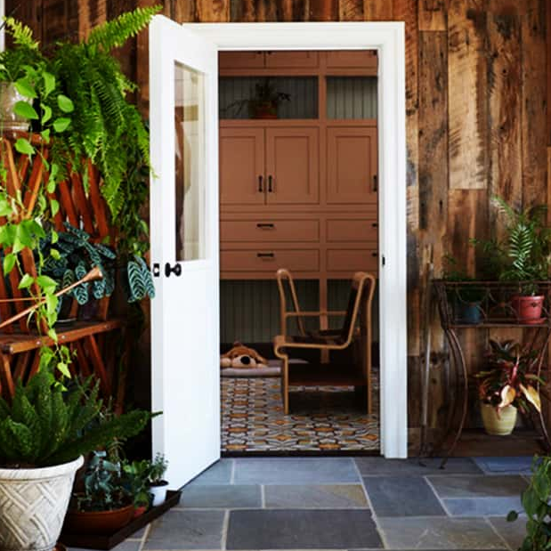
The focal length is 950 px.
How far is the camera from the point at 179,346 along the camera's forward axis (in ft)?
14.0

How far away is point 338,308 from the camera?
27.6 ft

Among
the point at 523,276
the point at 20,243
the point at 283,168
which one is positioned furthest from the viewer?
the point at 283,168

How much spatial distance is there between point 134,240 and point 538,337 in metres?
2.02

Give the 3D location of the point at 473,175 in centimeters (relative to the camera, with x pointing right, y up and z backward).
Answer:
(100, 50, -475)

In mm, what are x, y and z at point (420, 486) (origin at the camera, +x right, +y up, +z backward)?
(652, -946, -4301)

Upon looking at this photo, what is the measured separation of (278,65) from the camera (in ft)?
26.6

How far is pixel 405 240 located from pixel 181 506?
169cm

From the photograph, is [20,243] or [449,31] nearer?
[20,243]

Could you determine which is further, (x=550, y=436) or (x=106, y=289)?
(x=550, y=436)

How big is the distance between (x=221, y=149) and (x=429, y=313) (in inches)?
148

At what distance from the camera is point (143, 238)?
443 cm

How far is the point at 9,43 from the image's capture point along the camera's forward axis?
15.4 ft

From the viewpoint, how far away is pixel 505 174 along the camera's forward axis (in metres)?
4.75

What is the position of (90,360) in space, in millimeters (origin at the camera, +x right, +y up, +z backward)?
(-809, -368, -4191)

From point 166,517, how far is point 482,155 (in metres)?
2.34

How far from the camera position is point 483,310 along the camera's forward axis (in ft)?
15.1

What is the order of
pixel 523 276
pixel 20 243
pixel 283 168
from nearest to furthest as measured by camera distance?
1. pixel 20 243
2. pixel 523 276
3. pixel 283 168

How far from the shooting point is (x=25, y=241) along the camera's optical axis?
341 cm

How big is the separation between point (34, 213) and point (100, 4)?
145cm

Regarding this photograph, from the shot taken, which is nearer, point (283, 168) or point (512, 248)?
point (512, 248)

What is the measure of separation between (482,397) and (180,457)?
1470 mm

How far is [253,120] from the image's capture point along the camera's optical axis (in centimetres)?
810
